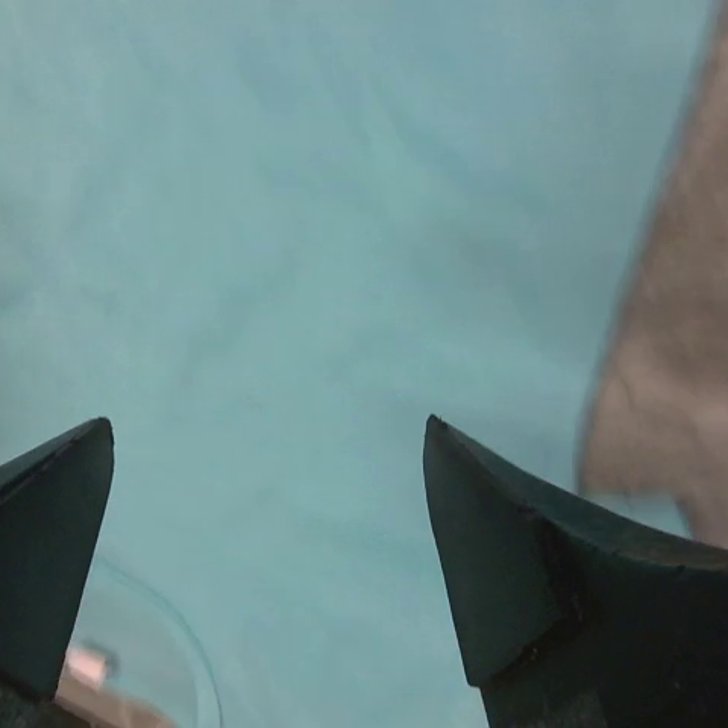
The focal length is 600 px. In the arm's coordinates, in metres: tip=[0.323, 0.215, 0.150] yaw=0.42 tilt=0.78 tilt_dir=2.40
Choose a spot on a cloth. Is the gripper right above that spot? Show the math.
Cloth: at (266, 234)
Where the gripper would land: (387, 355)
Error right in the image ≈ -0.059 m
Error up in the image ≈ 0.055 m
Image right, in the arm's axes = (cos(yaw), sin(yaw)) = (cos(0.42), sin(0.42)) = (0.913, 0.408)
Image up, in the arm's axes = (-sin(yaw), cos(yaw)) = (-0.408, 0.913)
Move = error right * image right + error up * image up = -0.059 * (0.913, 0.408) + 0.055 * (-0.408, 0.913) = (-0.076, 0.026) m
Goal = tip + move = (0.323, 0.215) + (-0.076, 0.026) = (0.247, 0.241) m
Distance to move = sqrt((-0.076)^2 + 0.026^2) = 0.080 m
Lined up (within 0.02 m)? 0.080 >= 0.02, so no
